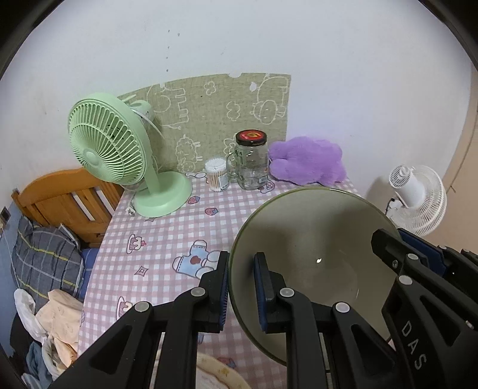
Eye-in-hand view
**Question:** What's farther from the viewpoint: the beige bowl or the purple plush toy?
**Answer:** purple plush toy

**Question:** need width of the jar seen at (248, 164)
In cm, please. Just the number.
**Answer:** 9.8

**Question:** Distance of the jar seen at (248, 164) from the lens? In cm, please. Just the number.
**Answer:** 41.6

